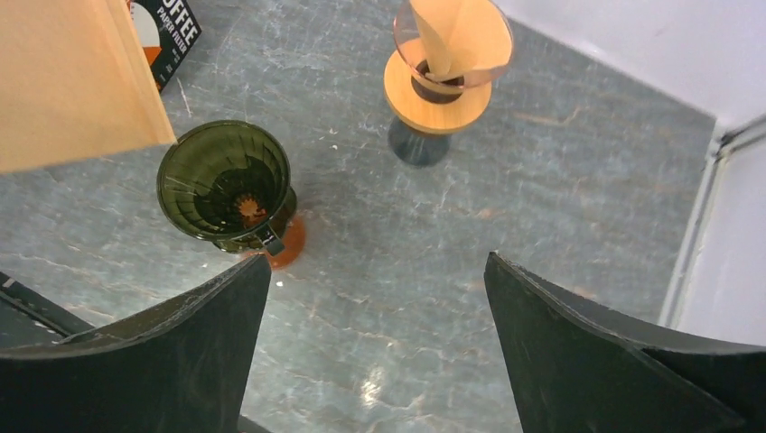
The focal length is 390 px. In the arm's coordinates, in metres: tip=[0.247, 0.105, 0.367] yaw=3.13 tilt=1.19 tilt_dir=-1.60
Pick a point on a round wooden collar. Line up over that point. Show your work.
Round wooden collar: pixel (440, 119)
Going straight down, the gripper lands at: (363, 316)
Gap right in the picture ≈ 0.079 m
Gap up in the picture ≈ 0.196 m
Picture right, in the arm's axes = (cos(yaw), sin(yaw)) = (cos(3.13), sin(3.13)) = (-1.000, 0.012)
Picture up, in the arm's axes = (-sin(yaw), cos(yaw)) = (-0.012, -1.000)
Move = gap right × picture right + gap up × picture up = 0.079 × (-1.000, 0.012) + 0.196 × (-0.012, -1.000) = (-0.081, -0.195) m
Target = tip + move = (0.247, 0.105) + (-0.081, -0.195) = (0.166, -0.090) m
Distance to move = √((-0.081)² + (-0.195)²) = 0.211 m
Lined up already (within 0.02 m)? 0.211 ≥ 0.02, so no
